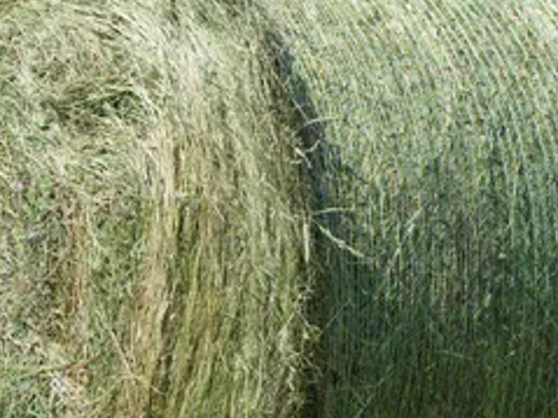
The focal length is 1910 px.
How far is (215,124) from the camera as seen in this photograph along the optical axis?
5007 millimetres

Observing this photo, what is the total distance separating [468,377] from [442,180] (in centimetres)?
54

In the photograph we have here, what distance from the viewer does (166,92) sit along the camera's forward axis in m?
5.19

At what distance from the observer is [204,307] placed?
5.04m

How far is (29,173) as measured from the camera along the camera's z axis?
18.9 feet

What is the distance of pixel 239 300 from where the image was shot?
16.3ft

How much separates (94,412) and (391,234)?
1043 mm

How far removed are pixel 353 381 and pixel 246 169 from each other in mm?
621

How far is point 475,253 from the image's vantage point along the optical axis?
518 centimetres

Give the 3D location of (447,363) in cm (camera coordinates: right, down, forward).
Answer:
(45, 41, 514)

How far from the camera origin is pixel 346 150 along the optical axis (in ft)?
16.6

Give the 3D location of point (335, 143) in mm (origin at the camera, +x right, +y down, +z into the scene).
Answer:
(148, -172, 5043)

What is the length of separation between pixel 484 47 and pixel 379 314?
36.2 inches

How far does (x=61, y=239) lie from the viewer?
562cm

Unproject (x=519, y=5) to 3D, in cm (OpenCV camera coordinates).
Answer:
(71, -60, 569)

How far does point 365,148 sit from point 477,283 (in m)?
0.49

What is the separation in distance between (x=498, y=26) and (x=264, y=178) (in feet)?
3.45

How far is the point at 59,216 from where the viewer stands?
5.62 metres
